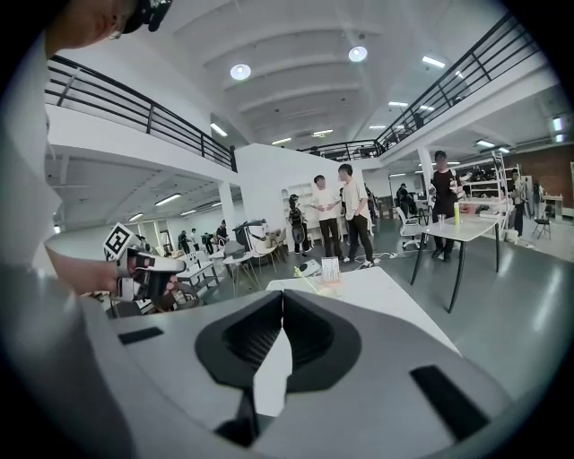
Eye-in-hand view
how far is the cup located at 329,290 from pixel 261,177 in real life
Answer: Best guess: 4.16 meters.
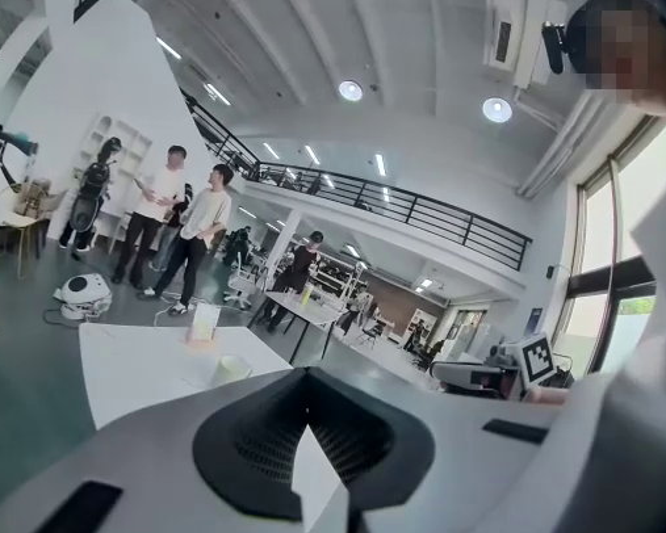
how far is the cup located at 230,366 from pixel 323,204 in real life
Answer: Best guess: 4.42 meters.
